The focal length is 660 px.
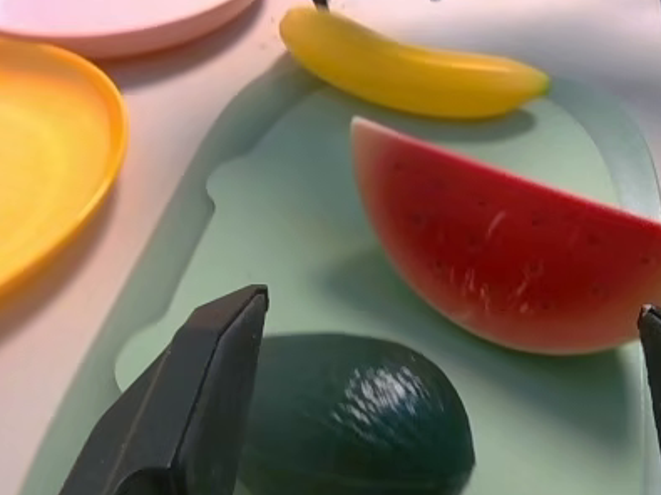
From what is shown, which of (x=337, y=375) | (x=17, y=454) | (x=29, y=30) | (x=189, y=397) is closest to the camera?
(x=189, y=397)

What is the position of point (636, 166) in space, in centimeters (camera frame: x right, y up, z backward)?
(14.9, 4.0, -31.0)

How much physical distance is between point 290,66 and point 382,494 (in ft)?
0.91

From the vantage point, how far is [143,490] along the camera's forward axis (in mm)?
79

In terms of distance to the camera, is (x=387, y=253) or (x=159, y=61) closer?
(x=387, y=253)

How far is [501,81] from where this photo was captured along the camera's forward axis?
0.32 meters

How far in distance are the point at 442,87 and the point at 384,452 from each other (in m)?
0.22

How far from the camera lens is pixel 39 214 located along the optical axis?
0.30 m

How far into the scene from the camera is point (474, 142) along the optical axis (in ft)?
1.07

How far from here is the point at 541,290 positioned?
212 mm

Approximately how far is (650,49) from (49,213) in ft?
1.11

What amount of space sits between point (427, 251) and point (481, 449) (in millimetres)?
70

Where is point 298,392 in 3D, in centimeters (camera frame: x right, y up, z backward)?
(-0.8, -3.7, -16.8)

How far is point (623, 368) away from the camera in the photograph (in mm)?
231

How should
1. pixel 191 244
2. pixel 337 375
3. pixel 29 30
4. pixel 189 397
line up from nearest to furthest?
pixel 189 397
pixel 337 375
pixel 191 244
pixel 29 30

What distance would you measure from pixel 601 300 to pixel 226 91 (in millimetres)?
239

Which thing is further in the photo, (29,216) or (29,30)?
(29,30)

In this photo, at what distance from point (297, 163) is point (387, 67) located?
0.07 metres

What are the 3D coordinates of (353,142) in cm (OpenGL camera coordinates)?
(0.9, 4.0, -25.5)

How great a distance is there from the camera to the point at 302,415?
163 mm

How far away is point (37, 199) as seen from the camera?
0.31 metres

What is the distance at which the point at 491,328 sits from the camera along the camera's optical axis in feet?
0.74

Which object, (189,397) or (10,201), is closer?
(189,397)
